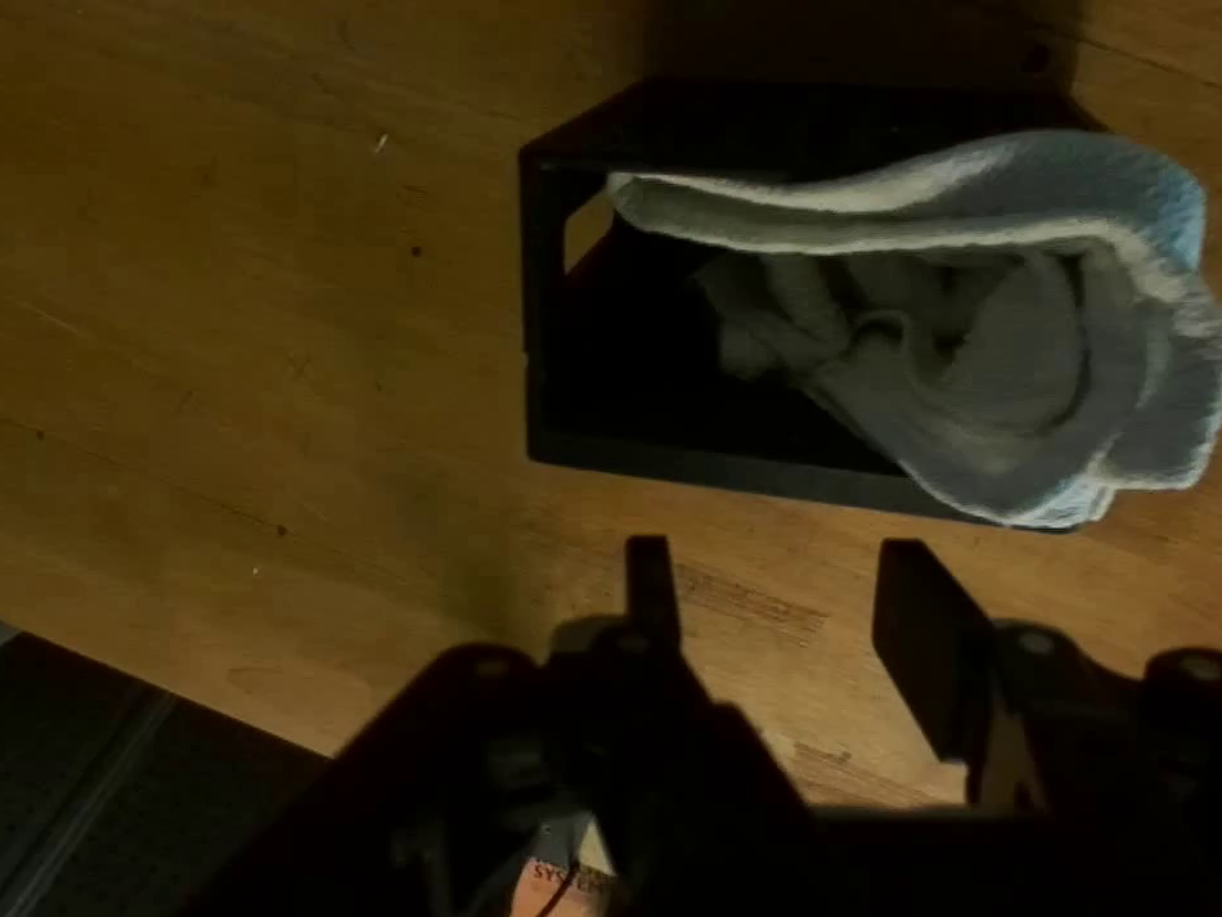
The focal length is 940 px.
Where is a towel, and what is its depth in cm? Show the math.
Location: (1005, 387)
Edges: (910, 159), (945, 502)
Apparent size = √((945 - 910)² + (502 - 159)²) = 345 px
Real size ≈ 7.2 cm
Distance = focal length · real size / apparent size = 940 · 7.2 / 345 = 19.6 cm
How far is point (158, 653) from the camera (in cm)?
54.1
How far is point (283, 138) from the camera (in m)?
0.367
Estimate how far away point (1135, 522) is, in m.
0.352
